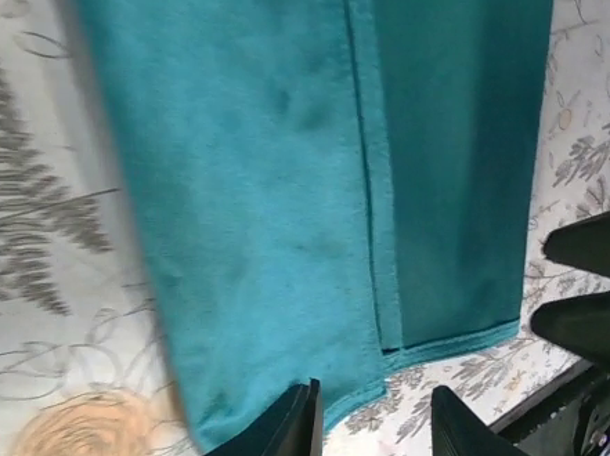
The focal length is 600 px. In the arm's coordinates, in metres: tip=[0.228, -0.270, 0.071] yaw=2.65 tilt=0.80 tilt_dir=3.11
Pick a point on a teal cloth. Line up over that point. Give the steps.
Teal cloth: pixel (322, 101)
Going straight down, the gripper lands at: (253, 307)
Gap right in the picture: about 0.029 m
Gap up in the picture: about 0.058 m
Picture right, in the arm's axes = (cos(yaw), sin(yaw)) = (cos(2.65), sin(2.65)) = (-0.882, 0.472)
Picture up, in the arm's axes = (-sin(yaw), cos(yaw)) = (-0.472, -0.882)
Move = gap right * picture right + gap up * picture up = 0.029 * (-0.882, 0.472) + 0.058 * (-0.472, -0.882) = (-0.053, -0.037) m
Target = tip + move = (0.228, -0.270) + (-0.053, -0.037) = (0.175, -0.307) m
Distance to move = sqrt((-0.053)^2 + (-0.037)^2) = 0.065 m
Lined up to begin with (within 0.02 m)? 0.065 >= 0.02, so no
